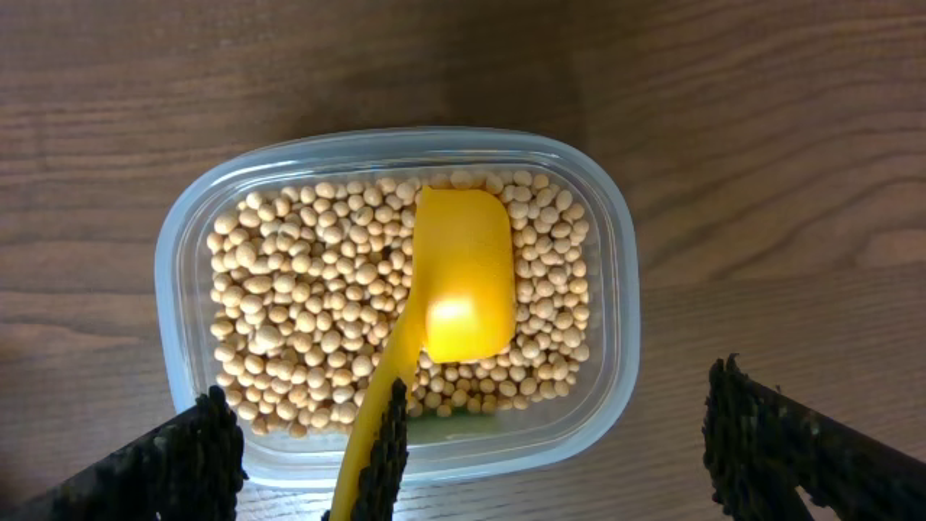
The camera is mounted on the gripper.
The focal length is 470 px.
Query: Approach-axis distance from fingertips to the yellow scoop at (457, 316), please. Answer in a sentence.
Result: Moving straight along its axis, the tool tip reaches the level of the yellow scoop at (457, 316) after 6.0 cm.
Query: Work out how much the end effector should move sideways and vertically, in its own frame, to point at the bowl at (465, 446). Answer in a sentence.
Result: Aligning the claw with the bowl at (465, 446) in the gripper's own frame takes 0.2 cm right and 6.0 cm down.
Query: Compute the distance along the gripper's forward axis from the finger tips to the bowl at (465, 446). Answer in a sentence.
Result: Along the gripper's pointing direction, the bowl at (465, 446) lies ahead of the fingertips by 5.3 cm.
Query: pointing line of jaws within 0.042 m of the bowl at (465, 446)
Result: no
